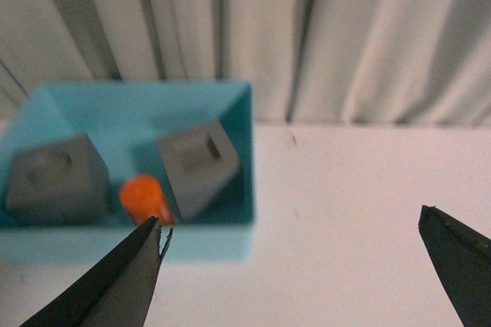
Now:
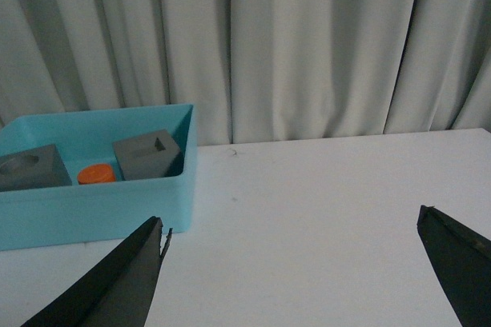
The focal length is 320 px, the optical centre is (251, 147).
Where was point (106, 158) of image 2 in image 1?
[143, 134]
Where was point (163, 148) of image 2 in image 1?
[218, 155]
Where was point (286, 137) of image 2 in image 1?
[354, 119]
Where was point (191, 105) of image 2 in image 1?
[248, 85]
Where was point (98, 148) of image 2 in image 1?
[135, 123]
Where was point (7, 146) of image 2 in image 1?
[32, 130]
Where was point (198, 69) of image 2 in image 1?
[262, 40]
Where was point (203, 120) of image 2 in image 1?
[260, 97]
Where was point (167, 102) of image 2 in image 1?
[217, 72]
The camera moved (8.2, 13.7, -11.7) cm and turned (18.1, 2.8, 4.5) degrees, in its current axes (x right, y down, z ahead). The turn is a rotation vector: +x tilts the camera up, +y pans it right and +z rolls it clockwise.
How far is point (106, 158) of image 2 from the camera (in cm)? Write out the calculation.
Same point in image 1: (143, 134)
Lens distortion: small
With the camera's turn undone = (143, 134) rotated by (-18.1, -2.8, -4.5) degrees = (123, 248)
Disparity in y = 248 - 158 = 90 px
Pixels from centre = 248 - 147 = 101 px
Depth = (focal length * move down - pixels from centre * move ahead) / disparity = (320 * 13.7 - 101 * (-11.7)) / 90 = (4384 - (-1181.7)) / 90 = 5565.7 / 90 = 61.8 cm
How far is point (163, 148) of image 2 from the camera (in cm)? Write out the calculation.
Same point in image 1: (218, 155)
Lens distortion: small
With the camera's turn undone = (218, 155) rotated by (-18.1, -2.8, -4.5) degrees = (204, 264)
Disparity in y = 264 - 148 = 116 px
Pixels from centre = 264 - 147 = 117 px
Depth = (focal length * move down - pixels from centre * move ahead) / disparity = (320 * 13.7 - 117 * (-11.7)) / 116 = (4384 - (-1368.9)) / 116 = 5752.9 / 116 = 49.6 cm
